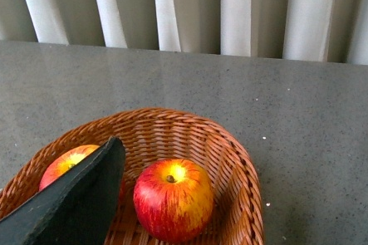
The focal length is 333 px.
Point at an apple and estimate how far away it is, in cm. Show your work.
Location: (173, 200)
Edge pixels: (173, 158), (173, 242)
Size in the image = 242 − 158 = 84 px
Actual size ≈ 7.4 cm
Distance from the camera = focal length × actual size ÷ size in the image = 333 × 7.4 ÷ 84 = 29.3 cm
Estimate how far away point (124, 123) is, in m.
0.40
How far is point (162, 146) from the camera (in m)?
0.41
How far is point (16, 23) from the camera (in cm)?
74.1
